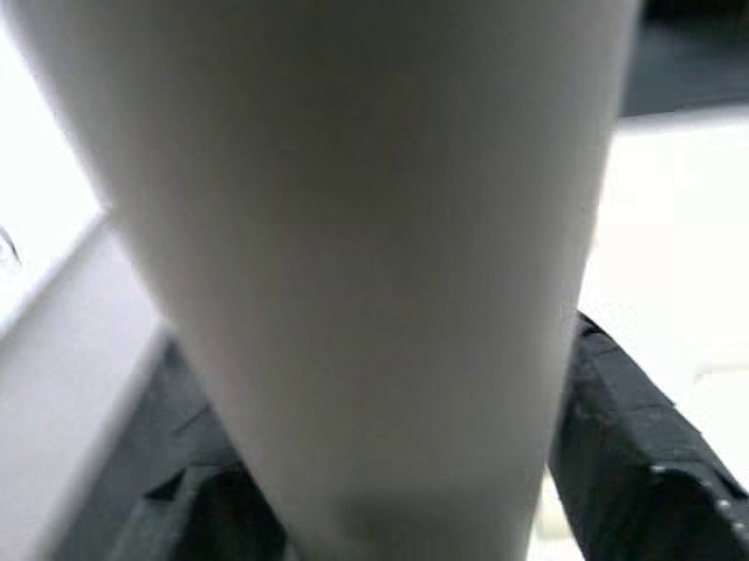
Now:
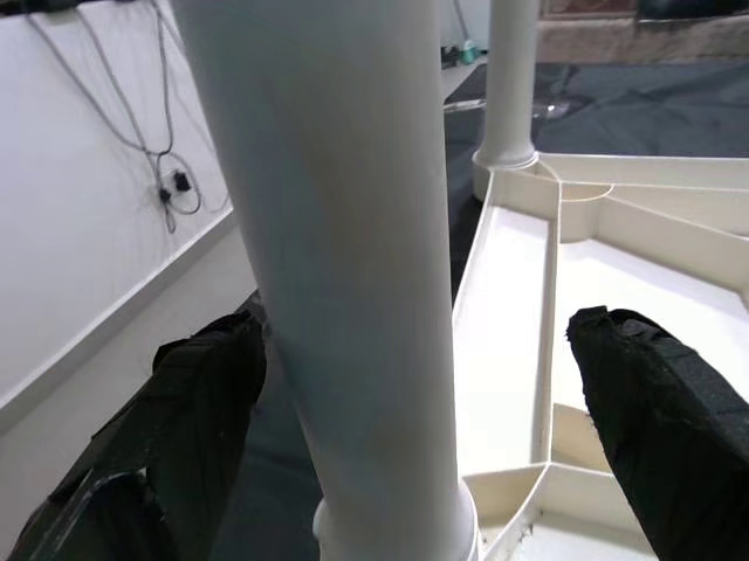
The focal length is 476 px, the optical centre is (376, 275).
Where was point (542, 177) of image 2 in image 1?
hidden
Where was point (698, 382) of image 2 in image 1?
on the gripper
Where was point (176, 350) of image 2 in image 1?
on the gripper
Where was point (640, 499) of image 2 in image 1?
on the gripper
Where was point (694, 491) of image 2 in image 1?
on the gripper
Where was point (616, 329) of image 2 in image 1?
on the gripper
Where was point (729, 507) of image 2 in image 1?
on the gripper
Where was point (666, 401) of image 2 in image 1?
on the gripper
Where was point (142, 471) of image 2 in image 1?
on the gripper
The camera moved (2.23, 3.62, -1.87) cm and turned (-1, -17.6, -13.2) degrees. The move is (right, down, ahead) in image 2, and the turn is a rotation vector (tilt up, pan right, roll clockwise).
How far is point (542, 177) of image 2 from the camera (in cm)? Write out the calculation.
Same point in image 1: hidden, so can't triangulate
Depth ≈ 36.2 cm
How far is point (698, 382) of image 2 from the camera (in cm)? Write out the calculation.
Same point in image 1: it moves with the camera, so can't triangulate
Depth ≈ 6.9 cm
